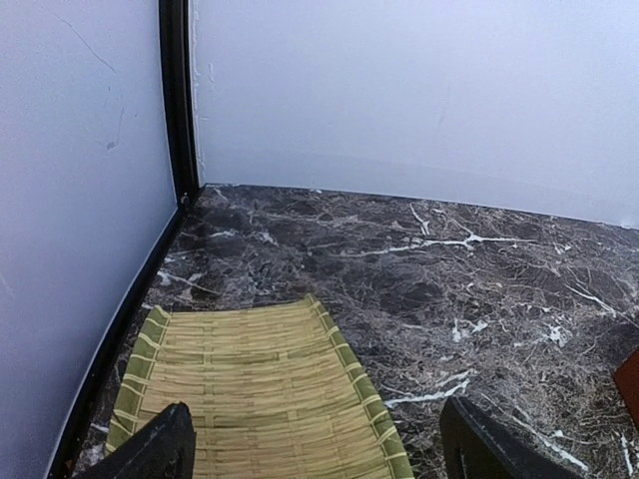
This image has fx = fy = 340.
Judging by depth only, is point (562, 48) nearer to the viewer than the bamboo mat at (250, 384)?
no
